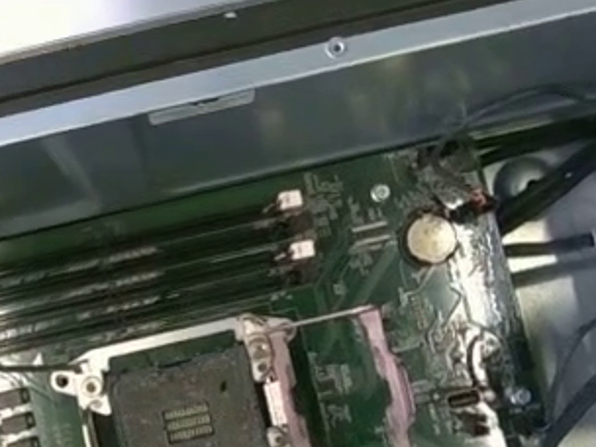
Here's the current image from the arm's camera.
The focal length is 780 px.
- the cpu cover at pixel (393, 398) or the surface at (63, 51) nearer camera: the surface at (63, 51)
